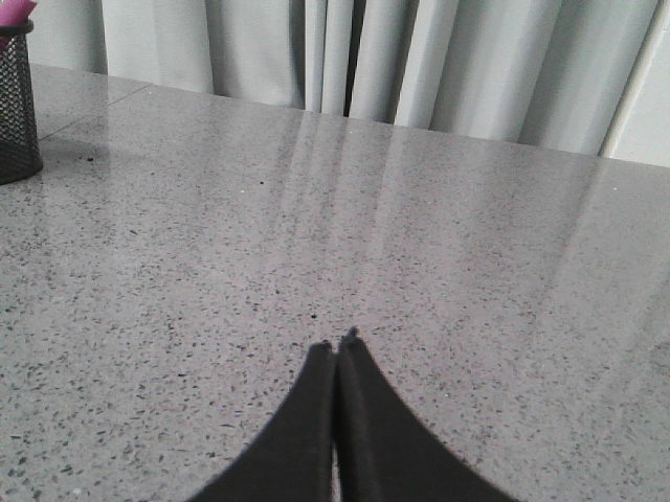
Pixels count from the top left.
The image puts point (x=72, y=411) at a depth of 188 mm.
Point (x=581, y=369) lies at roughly 254 mm from the camera.
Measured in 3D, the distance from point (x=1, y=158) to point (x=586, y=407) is 365 mm.
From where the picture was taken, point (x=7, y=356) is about 206 mm away.
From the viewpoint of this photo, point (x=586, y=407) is 231 mm away.
